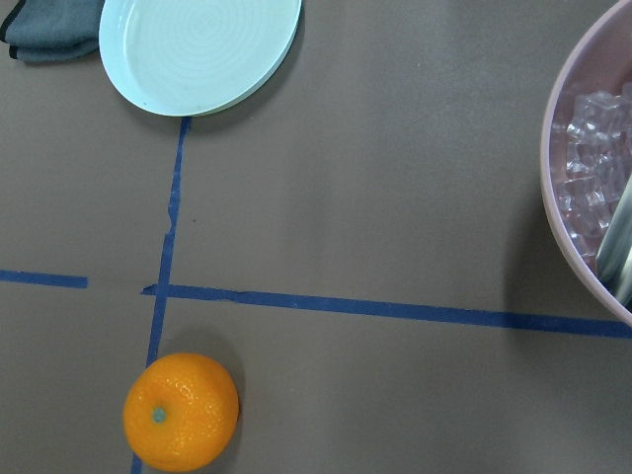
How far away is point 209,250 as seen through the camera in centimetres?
36.0

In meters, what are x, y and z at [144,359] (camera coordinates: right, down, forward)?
(-0.136, 0.098, 0.359)

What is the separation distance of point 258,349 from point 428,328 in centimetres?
12.3

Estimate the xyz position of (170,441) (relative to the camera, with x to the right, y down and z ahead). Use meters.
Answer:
(-0.092, 0.130, 0.286)

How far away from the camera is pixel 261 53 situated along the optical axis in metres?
0.37

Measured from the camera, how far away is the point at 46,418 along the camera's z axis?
37.4cm

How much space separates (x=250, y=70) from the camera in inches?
14.61

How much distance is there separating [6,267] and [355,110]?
339 millimetres

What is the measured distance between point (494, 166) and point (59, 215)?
363 mm

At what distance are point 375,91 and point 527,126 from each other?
0.363 feet

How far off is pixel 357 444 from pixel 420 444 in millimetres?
41

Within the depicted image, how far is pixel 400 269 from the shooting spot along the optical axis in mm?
318

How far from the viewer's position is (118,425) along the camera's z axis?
356 mm

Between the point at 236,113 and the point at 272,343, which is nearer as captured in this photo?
the point at 272,343

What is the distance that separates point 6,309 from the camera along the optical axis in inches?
15.86

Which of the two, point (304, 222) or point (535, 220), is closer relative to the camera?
point (535, 220)

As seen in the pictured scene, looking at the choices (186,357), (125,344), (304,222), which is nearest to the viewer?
(186,357)

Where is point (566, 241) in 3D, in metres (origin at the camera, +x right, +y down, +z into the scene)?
(0.113, 0.003, 0.208)

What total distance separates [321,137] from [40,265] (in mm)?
271

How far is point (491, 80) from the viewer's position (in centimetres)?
32.4

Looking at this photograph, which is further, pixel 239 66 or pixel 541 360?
pixel 239 66

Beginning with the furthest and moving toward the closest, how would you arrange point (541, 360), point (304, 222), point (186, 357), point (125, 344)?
point (125, 344), point (304, 222), point (186, 357), point (541, 360)

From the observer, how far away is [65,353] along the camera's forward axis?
37.9 cm
